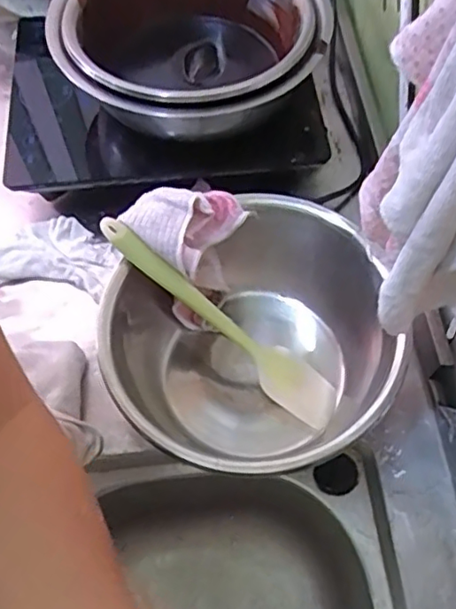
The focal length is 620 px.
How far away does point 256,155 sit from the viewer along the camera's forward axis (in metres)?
0.686

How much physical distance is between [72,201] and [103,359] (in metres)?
0.256

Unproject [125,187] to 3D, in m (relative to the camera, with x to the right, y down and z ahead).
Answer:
(-0.108, -0.123, 0.662)

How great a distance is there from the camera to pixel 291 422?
575 millimetres

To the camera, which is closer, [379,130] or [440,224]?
[440,224]

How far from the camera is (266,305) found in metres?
0.636

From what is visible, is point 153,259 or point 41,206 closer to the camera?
point 153,259

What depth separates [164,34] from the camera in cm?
69.0

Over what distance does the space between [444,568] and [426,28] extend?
0.416 metres

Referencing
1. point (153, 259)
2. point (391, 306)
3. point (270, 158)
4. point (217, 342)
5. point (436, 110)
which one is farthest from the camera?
point (270, 158)

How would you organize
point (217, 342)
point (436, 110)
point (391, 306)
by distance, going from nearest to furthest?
point (436, 110)
point (391, 306)
point (217, 342)

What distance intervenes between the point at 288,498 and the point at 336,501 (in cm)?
5.4

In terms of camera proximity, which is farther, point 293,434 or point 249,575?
point 249,575

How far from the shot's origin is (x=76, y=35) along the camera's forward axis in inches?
24.50

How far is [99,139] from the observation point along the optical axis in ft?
2.468

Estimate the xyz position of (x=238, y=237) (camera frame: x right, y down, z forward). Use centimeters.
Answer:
(1.0, -6.3, 58.2)

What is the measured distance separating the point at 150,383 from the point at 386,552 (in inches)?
10.05

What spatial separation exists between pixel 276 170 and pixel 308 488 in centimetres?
34.6

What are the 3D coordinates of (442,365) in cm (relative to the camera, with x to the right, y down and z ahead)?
(20.7, 5.9, 58.5)

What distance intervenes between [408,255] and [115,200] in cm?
39.9

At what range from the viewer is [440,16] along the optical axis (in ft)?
1.075

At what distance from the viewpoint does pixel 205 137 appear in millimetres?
666

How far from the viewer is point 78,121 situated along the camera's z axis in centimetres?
76.7
